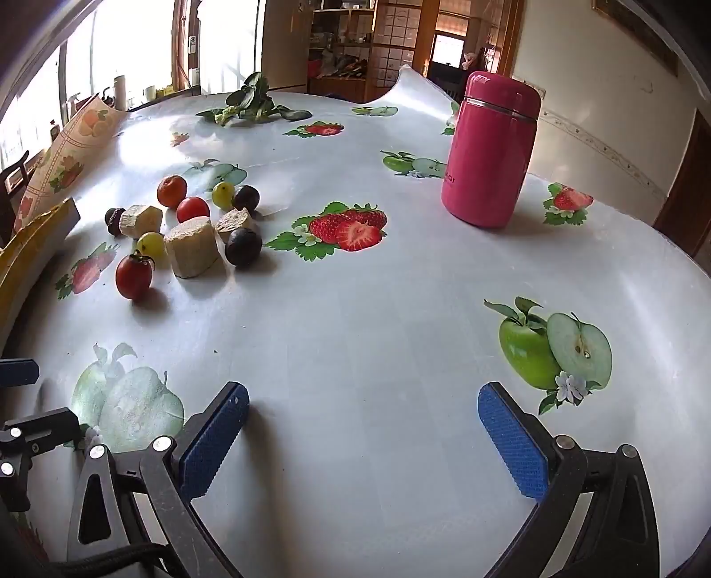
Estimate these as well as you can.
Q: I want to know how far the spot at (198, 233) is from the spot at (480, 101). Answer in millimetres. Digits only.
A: 222
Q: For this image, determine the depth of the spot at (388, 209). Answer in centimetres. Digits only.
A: 22.1
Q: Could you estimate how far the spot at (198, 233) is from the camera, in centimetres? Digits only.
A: 15.3
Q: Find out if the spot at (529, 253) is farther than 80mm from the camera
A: Yep
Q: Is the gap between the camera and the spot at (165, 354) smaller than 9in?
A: Yep
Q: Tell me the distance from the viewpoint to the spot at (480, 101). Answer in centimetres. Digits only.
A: 14.8
